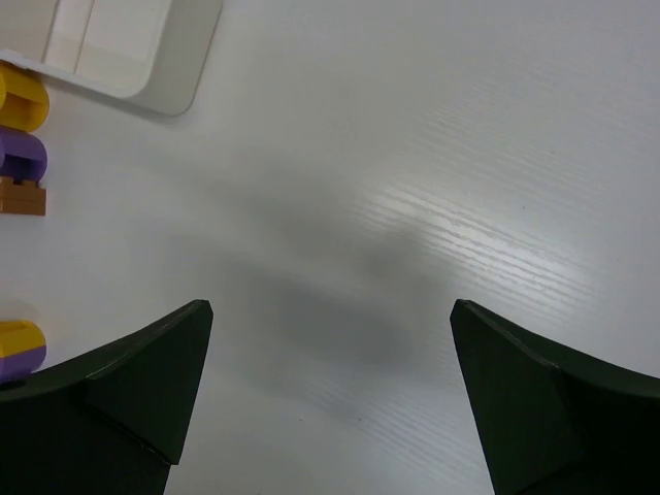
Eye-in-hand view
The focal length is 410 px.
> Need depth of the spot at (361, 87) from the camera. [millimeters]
242 millimeters
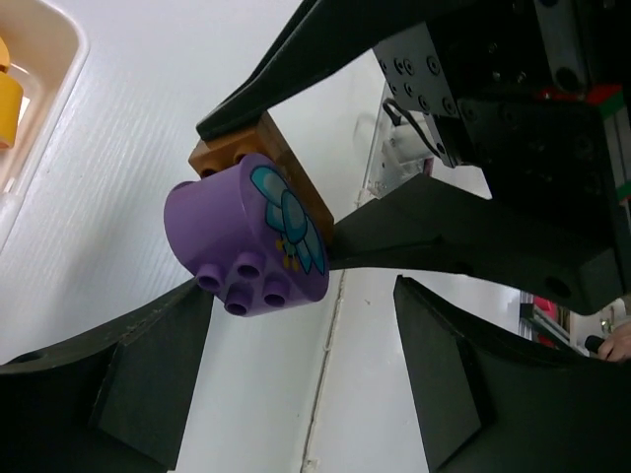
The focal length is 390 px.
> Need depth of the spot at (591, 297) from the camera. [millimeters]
106 millimeters
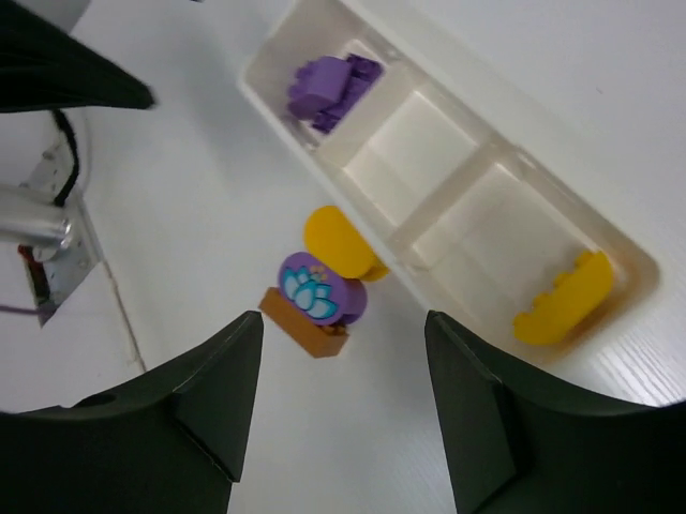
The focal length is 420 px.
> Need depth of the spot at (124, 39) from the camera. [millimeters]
511 millimeters
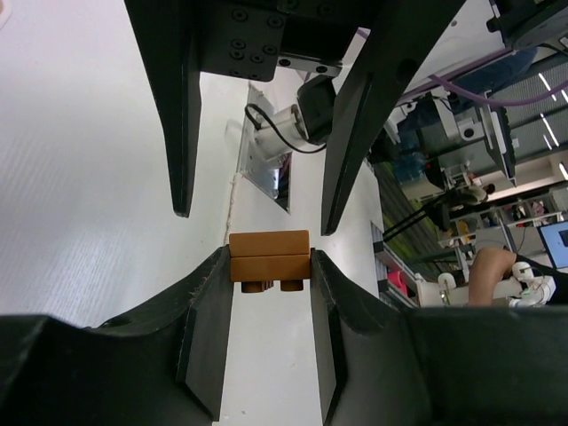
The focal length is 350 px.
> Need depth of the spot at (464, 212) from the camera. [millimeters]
3995 millimeters
